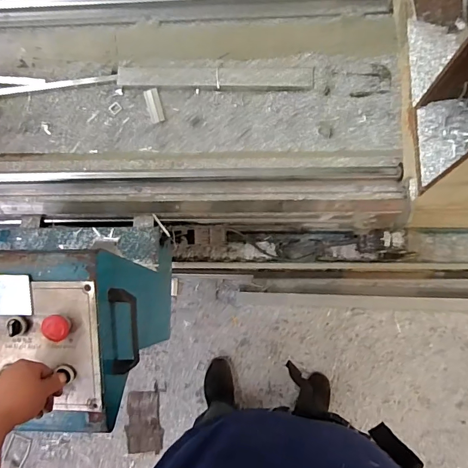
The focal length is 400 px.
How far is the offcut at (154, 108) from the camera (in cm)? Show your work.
Endpoints: (149, 89), (159, 124)
Real size: about 9.3 cm
Size in pixels = sqrt((159 - 149)^2 + (124 - 89)^2) = 36 px
Distance from the camera = focal length * real size / size in pixels = 400 * 9.3 / 36 = 103.3 cm
